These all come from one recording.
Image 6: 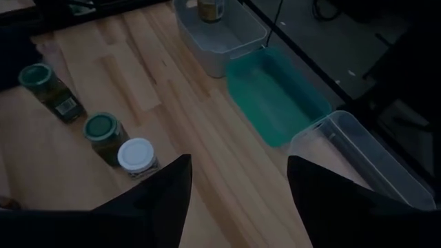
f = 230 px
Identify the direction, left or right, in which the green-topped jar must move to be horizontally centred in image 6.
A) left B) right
B

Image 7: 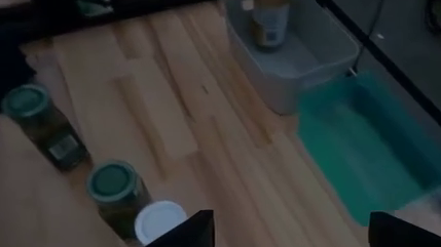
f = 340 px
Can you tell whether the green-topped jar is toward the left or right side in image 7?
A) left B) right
A

